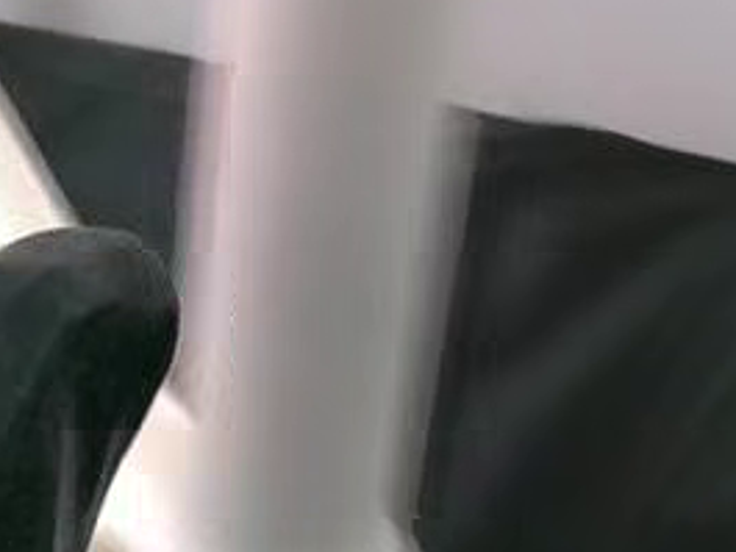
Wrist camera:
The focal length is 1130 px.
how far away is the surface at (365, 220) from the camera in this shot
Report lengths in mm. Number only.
164

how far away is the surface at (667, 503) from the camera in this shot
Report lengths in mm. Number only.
299

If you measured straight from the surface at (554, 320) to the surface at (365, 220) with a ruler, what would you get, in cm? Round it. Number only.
22

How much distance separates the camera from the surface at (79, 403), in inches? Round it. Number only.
3

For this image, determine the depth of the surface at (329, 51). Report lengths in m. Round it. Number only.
0.15

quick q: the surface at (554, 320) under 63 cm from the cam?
yes

